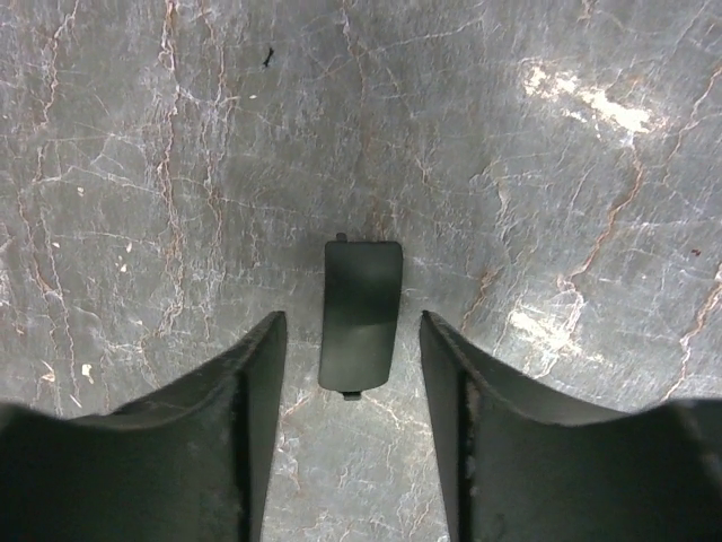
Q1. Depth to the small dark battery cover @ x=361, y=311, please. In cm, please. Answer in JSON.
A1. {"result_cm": 15.2}

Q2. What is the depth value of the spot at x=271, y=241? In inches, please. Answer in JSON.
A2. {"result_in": 6.5}

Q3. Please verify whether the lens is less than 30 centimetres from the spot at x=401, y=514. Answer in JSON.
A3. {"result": true}

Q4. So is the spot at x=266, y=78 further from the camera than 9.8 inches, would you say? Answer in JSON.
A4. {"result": false}

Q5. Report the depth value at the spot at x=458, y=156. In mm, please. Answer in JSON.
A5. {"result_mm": 139}

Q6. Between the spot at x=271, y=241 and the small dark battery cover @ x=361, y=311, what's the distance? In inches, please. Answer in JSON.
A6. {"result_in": 1.7}

